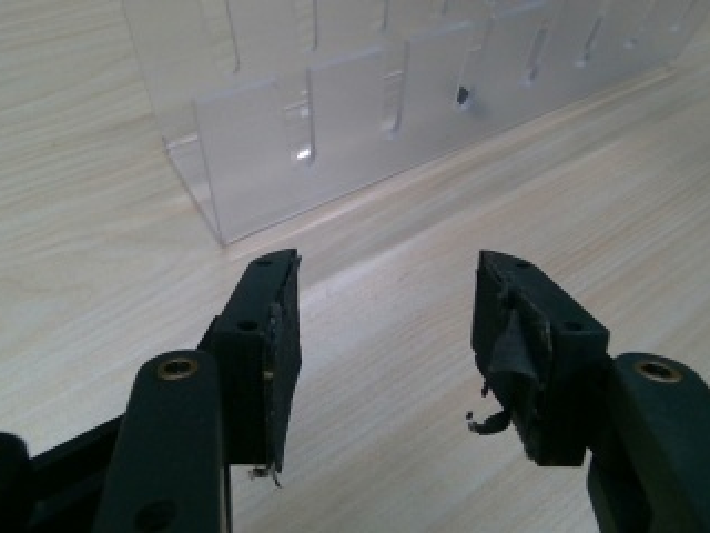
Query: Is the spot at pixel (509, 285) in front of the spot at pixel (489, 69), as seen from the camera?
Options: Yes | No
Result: Yes
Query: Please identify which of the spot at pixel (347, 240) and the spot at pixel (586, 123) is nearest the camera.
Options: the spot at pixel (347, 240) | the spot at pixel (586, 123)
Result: the spot at pixel (347, 240)
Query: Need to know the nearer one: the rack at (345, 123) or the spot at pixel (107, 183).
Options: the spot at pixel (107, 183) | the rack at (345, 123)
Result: the rack at (345, 123)
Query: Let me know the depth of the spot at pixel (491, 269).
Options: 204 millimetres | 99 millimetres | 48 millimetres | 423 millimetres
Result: 99 millimetres
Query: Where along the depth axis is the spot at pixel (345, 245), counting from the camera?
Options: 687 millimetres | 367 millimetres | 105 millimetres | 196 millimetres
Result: 196 millimetres
